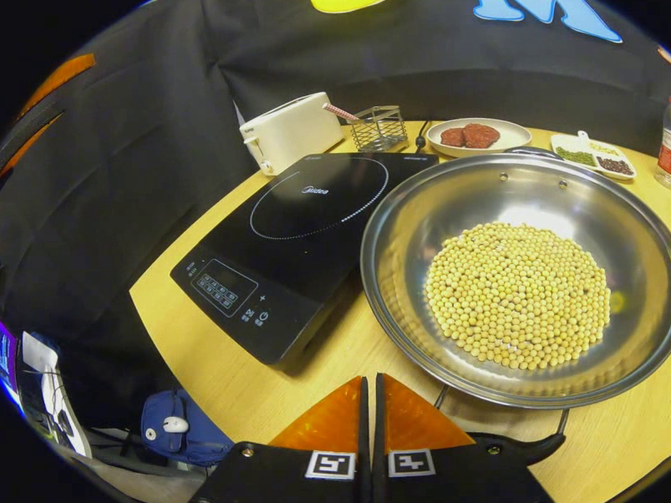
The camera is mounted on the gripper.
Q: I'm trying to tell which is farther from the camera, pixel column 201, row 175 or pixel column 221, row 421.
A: Pixel column 201, row 175
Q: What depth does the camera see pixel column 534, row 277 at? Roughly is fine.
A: 185 mm
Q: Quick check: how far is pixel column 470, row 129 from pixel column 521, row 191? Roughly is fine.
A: 291 mm
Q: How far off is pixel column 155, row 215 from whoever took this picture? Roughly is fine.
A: 847 mm
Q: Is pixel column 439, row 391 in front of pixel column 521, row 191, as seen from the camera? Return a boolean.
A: True
